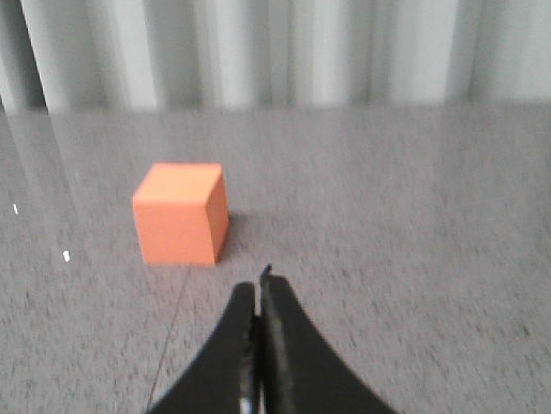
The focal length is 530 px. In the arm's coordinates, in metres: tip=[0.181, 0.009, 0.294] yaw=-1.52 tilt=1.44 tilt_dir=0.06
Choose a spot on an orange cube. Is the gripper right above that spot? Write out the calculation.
Orange cube: at (179, 212)
Going straight down, the gripper lands: below the picture
Error right in the picture: about -0.068 m
Error up in the picture: about 0.257 m
Picture right, in the arm's axes = (cos(yaw), sin(yaw)) = (cos(-1.52), sin(-1.52)) = (0.051, -0.999)
Picture up, in the arm's axes = (-sin(yaw), cos(yaw)) = (0.999, 0.051)
Move = error right * picture right + error up * picture up = -0.068 * (0.051, -0.999) + 0.257 * (0.999, 0.051) = (0.253, 0.081) m
New position = tip + move = (0.181, 0.009) + (0.253, 0.081) = (0.434, 0.090) m
Distance to move = sqrt(0.253^2 + 0.081^2) = 0.266 m
Lined up (within 0.02 m)? 0.266 >= 0.02, so no
